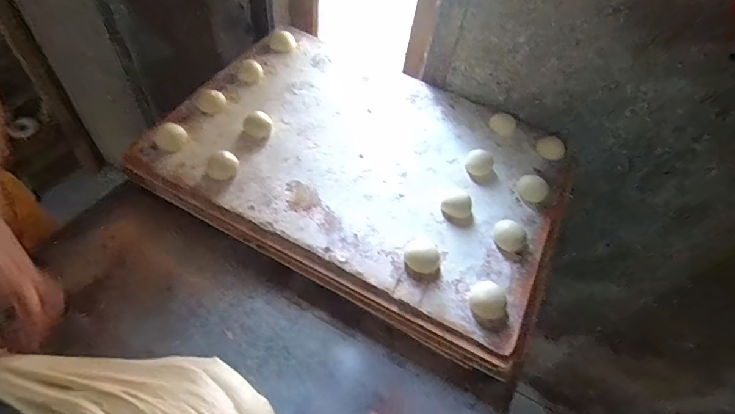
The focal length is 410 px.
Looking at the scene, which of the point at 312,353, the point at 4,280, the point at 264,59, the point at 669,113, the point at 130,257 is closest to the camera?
the point at 4,280

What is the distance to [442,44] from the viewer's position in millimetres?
724

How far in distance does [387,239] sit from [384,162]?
14.3 centimetres

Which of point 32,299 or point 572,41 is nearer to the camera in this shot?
point 32,299

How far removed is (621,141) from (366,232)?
1.579 feet

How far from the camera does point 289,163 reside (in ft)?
2.018

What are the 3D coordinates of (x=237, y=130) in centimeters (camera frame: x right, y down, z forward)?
(-20.2, -11.8, 63.4)

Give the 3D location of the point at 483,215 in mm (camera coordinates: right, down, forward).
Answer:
(168, 13, 591)

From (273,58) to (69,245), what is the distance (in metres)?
0.451

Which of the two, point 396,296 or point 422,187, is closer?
point 396,296

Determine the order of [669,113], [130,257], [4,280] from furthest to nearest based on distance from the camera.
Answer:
[669,113], [130,257], [4,280]

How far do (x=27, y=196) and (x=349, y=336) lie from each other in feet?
1.939

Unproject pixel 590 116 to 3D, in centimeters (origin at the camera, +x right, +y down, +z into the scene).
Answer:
(38.1, -15.4, 69.5)

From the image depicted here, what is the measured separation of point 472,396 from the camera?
0.491m

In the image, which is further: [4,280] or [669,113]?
[669,113]

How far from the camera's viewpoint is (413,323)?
502 millimetres

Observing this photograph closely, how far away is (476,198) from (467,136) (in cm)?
13.5

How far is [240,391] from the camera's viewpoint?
455 mm

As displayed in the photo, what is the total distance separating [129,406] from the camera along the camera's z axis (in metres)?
0.418

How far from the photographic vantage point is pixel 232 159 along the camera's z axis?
0.585 meters

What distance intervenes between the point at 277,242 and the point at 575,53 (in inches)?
21.20

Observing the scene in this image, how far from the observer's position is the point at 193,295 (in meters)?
0.527

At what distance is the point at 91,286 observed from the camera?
0.508 metres
